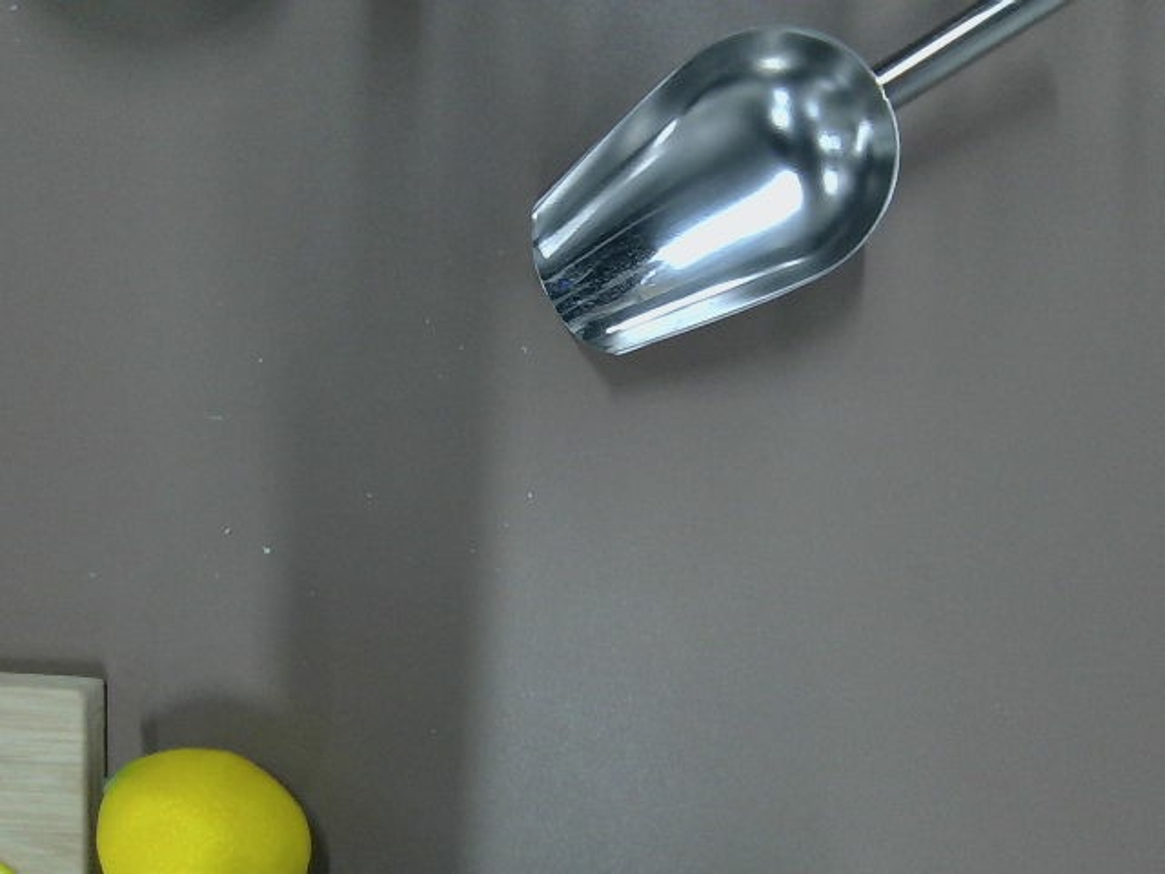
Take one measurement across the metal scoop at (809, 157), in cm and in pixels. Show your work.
True span: about 9.5 cm
Edge pixels: (707, 48), (875, 228)
Span in the image = sqrt((875 - 707)^2 + (228 - 48)^2) = 246 px
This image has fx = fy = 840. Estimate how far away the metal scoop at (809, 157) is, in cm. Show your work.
Depth = focal length * true span / span in the image = 840 * 9.5 / 246 = 32.4 cm
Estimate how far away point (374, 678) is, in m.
0.374
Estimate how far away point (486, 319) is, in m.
0.368
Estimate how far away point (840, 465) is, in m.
0.365
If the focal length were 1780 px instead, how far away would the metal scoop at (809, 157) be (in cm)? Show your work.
Depth = focal length * true span / span in the image = 1780 * 9.5 / 246 = 68.7 cm
